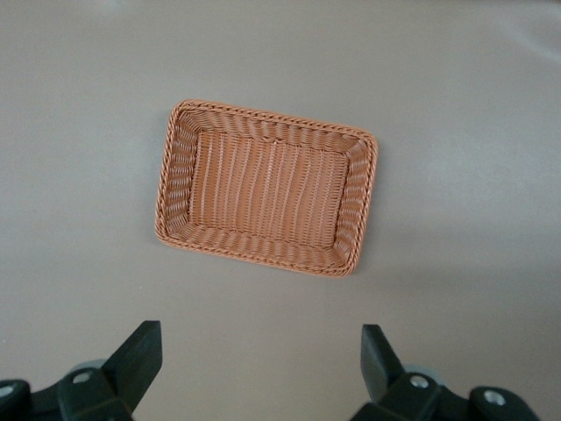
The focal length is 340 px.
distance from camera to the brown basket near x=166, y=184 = 56.9 cm
